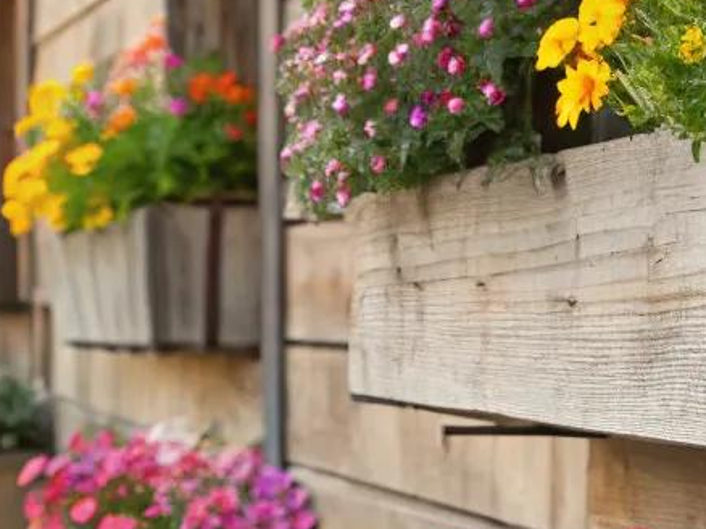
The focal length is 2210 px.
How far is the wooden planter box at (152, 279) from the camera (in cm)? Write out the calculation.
Edge pixels: (47, 277), (262, 277)
Actual size ≈ 34.3 cm
Apparent size = 262 - 47 = 215 px
Distance = focal length · actual size / apparent size = 2210 · 34.3 / 215 = 352.6 cm
